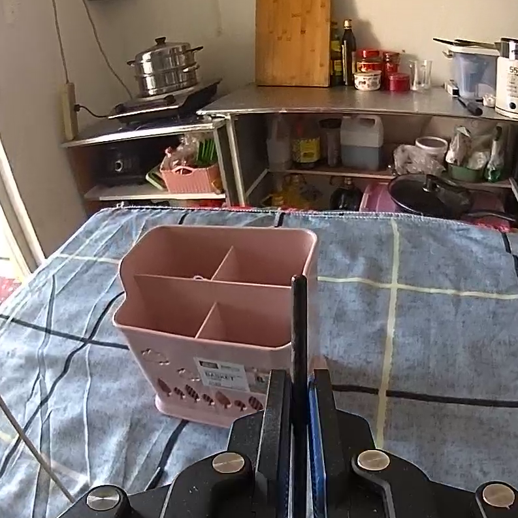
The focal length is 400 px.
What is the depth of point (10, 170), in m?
1.176
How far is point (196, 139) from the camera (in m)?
1.360
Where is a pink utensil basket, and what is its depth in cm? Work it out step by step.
Position in the image: (204, 313)
Edge pixels: (215, 226), (215, 424)
Apparent size = 424 - 226 = 198 px
Real size ≈ 17.0 cm
Depth = focal length × real size / apparent size = 400 × 17.0 / 198 = 34.3 cm
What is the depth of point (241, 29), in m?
1.432
